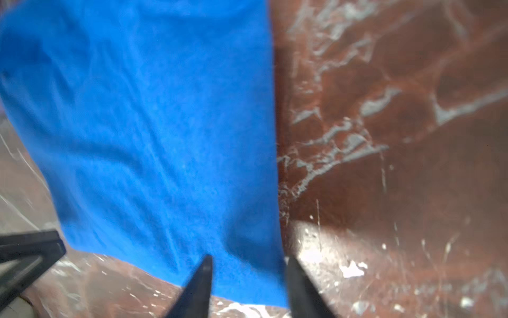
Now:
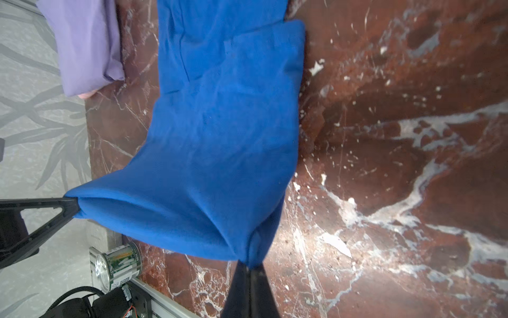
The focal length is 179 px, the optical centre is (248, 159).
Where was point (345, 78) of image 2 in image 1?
[398, 307]
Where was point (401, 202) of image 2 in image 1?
out of view
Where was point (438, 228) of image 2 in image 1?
out of view
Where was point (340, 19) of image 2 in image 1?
[405, 223]
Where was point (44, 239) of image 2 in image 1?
moved
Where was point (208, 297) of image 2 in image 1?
out of view
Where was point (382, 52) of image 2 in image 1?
[464, 305]
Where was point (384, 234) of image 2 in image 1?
out of view
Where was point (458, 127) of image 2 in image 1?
out of view
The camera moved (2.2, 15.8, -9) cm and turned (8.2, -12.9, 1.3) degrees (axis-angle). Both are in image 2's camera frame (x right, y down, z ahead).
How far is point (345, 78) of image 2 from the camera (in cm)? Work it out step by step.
In image 1: (398, 307)
Lens distortion: small, but non-square pixels can throw off triangulation
Depth ≈ 15.9 cm
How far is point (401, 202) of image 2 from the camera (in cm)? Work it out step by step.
In image 1: out of view, so can't triangulate
Depth ≈ 14.2 cm
